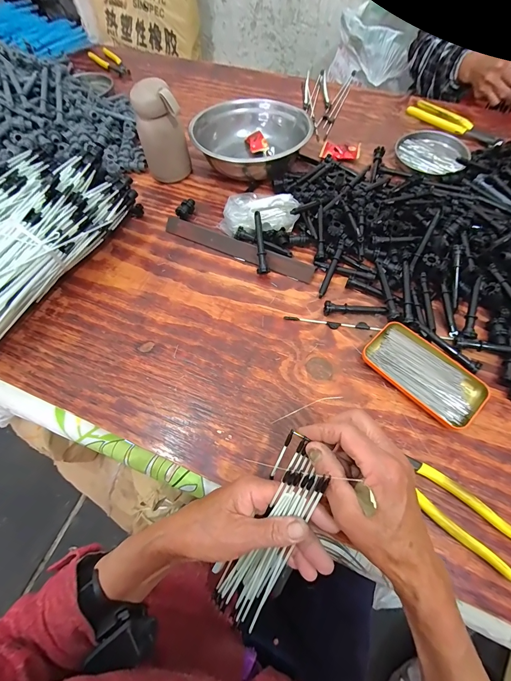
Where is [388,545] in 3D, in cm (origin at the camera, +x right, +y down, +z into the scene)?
(10.0, 15.4, 23.4)

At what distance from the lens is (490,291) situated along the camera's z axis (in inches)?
17.13

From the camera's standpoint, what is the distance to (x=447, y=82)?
2.695 feet

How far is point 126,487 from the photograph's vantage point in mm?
777

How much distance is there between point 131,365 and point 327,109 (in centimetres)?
73.6

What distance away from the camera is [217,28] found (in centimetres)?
157.1

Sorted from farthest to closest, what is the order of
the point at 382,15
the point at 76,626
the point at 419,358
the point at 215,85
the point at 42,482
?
the point at 382,15 > the point at 42,482 > the point at 215,85 > the point at 419,358 > the point at 76,626

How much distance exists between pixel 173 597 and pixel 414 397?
453 mm

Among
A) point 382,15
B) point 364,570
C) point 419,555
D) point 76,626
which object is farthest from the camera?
point 382,15

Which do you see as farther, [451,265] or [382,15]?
[382,15]

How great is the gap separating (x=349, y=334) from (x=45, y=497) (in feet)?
3.956

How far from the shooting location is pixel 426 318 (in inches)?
17.42

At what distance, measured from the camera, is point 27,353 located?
1.483 feet

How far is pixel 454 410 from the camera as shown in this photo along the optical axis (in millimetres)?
381

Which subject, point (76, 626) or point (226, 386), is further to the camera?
point (226, 386)

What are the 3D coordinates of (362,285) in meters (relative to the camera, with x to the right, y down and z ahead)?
(0.161, -0.083, 0.470)

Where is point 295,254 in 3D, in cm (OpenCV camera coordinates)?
(6.6, -14.1, 51.4)

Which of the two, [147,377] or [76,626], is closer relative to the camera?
[76,626]

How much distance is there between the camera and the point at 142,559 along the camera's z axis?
281 millimetres

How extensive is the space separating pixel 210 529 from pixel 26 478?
3.898 feet

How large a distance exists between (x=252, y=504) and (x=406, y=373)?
0.253 m

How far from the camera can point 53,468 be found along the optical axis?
3.604 ft

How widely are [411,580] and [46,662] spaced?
325 mm
